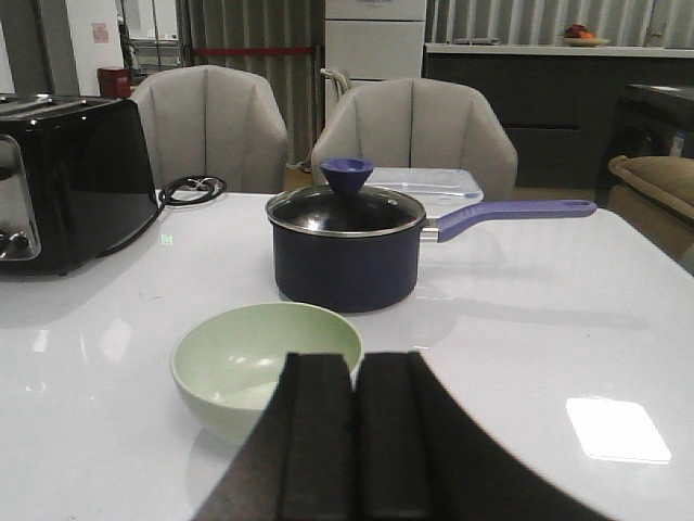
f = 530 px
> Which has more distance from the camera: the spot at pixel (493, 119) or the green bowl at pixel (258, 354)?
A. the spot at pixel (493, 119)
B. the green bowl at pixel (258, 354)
A
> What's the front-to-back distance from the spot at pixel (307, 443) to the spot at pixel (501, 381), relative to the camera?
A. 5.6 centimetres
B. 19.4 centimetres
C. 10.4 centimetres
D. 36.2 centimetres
D
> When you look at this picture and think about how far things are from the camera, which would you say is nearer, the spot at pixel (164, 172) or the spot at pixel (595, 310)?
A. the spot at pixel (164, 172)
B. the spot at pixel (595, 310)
B
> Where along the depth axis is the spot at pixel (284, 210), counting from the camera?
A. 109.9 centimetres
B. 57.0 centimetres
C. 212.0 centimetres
B
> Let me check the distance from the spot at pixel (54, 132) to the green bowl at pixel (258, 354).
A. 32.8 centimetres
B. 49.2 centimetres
A
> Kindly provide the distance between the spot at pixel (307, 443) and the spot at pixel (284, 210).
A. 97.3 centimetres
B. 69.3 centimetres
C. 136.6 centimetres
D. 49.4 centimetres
D
